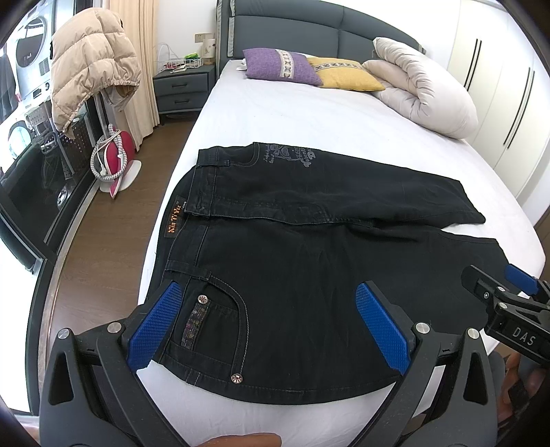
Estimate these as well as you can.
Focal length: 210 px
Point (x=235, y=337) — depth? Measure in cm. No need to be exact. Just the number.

18

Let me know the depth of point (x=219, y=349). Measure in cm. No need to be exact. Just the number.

17

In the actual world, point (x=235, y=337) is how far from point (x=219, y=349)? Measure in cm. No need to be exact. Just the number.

2

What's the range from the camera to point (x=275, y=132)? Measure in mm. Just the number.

500

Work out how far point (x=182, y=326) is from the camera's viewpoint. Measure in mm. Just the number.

171

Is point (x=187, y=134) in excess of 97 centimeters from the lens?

yes

